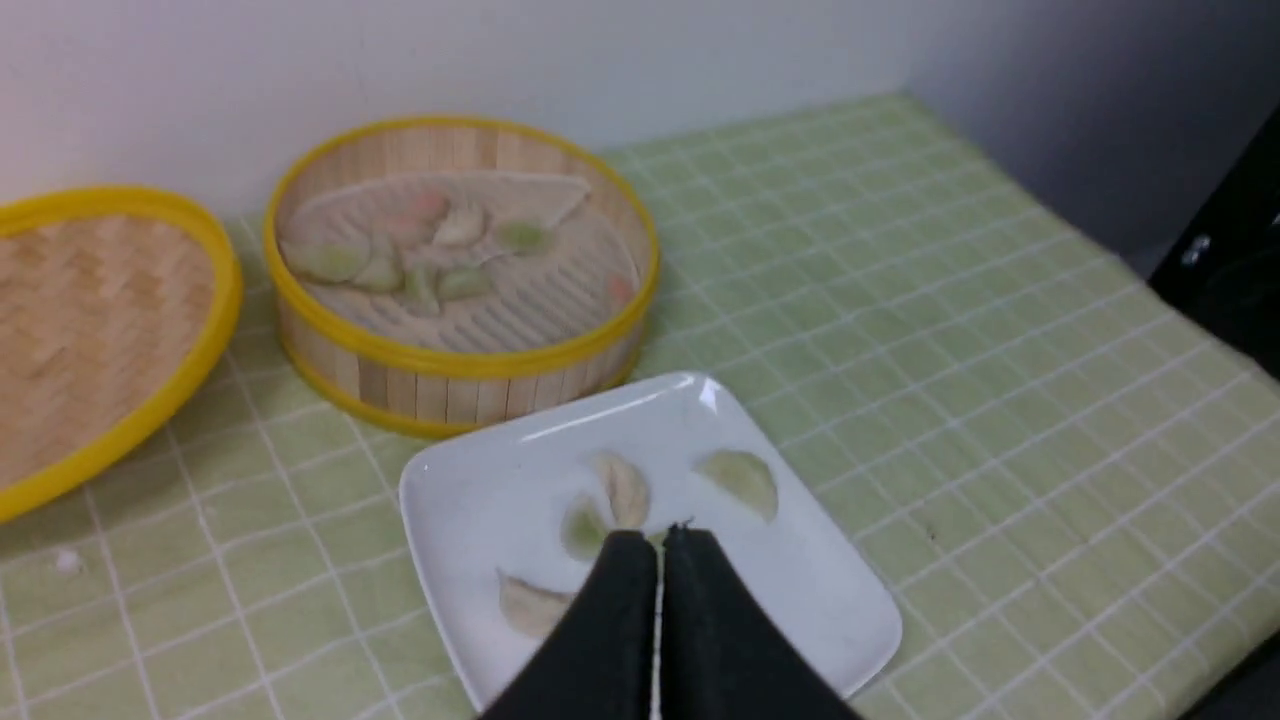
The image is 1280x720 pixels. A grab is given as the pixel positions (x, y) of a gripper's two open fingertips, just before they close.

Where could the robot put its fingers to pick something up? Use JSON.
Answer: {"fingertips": [[503, 649], [531, 580]]}

